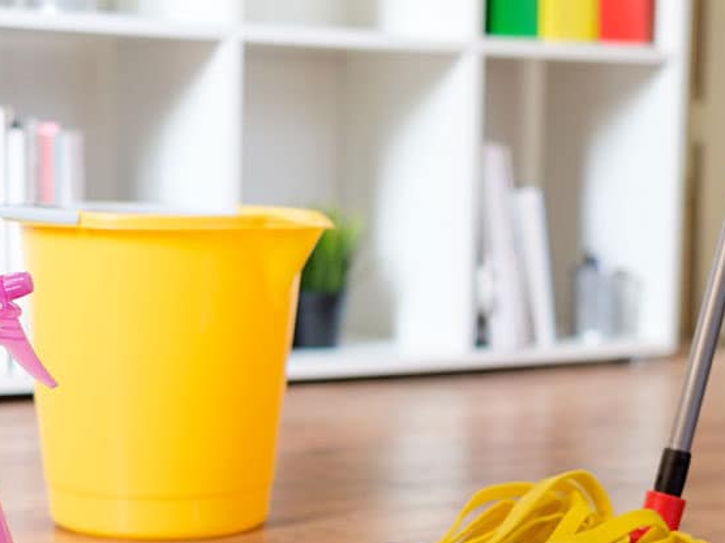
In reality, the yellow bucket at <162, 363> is 27 cm wide.
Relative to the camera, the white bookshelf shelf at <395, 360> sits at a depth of 320 cm.
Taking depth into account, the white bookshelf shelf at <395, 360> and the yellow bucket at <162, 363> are 118 cm apart.
